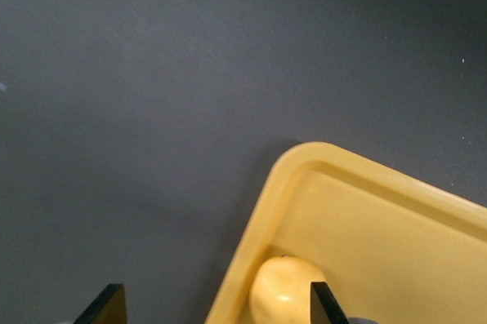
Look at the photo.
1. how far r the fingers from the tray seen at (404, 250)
18 cm
